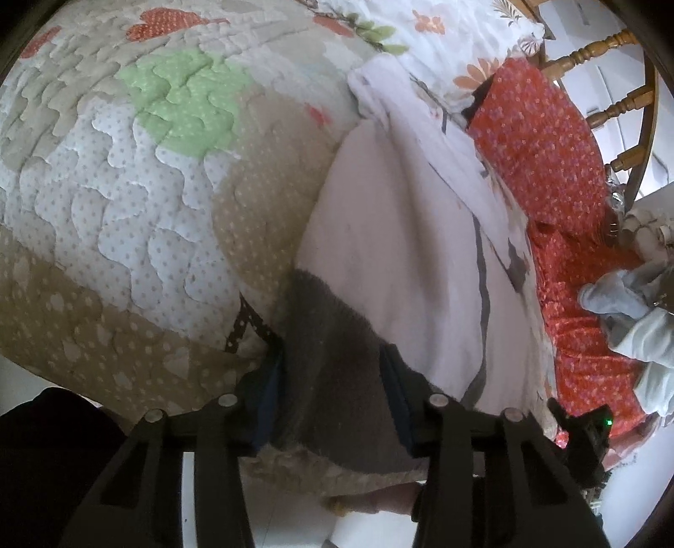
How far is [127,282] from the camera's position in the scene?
0.08 metres

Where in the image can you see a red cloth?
[556, 177]

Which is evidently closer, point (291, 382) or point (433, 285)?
point (291, 382)

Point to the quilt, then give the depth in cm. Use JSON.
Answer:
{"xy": [127, 202], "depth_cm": 7.7}

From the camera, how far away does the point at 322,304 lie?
12.3cm

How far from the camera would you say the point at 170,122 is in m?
0.09

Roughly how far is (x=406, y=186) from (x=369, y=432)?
18.4 cm

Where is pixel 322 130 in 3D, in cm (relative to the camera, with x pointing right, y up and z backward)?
(-0.8, 10.3, -15.5)

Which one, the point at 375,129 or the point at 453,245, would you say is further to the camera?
the point at 453,245

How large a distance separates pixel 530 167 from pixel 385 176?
70.6cm

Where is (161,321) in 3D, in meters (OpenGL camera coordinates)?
(-0.071, -0.016, -0.088)

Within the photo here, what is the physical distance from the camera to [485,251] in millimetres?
273

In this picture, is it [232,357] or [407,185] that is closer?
[232,357]

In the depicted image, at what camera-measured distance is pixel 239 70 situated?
4.85 inches

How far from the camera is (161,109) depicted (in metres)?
0.09

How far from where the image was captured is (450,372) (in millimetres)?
177

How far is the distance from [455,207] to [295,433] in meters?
0.26

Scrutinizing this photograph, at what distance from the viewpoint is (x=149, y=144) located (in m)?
0.08

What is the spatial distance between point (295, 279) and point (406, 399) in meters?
0.07
